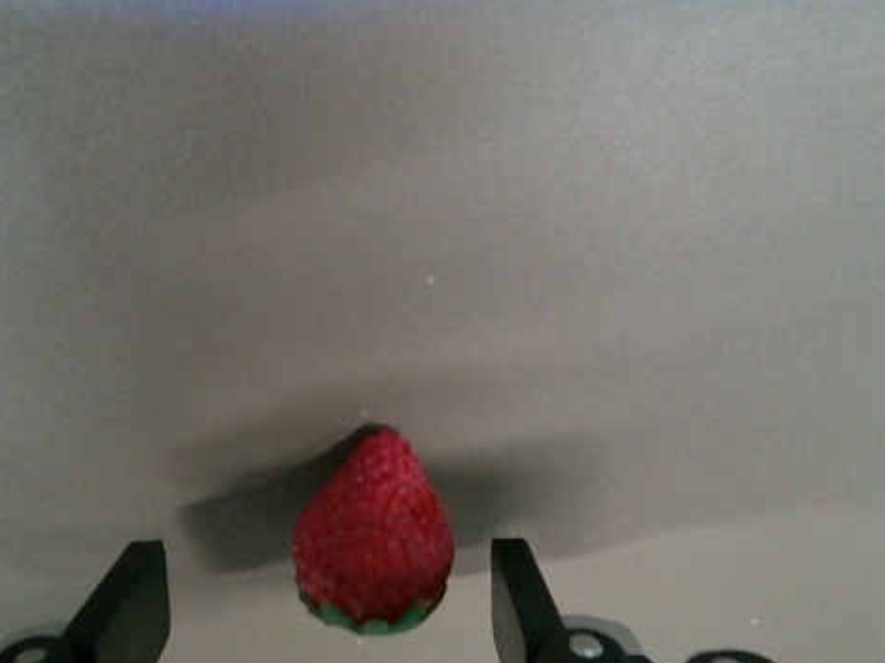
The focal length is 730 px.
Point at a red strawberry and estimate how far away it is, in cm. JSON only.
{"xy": [375, 550], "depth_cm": 13.5}
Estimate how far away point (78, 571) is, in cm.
16.3
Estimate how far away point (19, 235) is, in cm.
12.7
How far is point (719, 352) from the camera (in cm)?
14.4
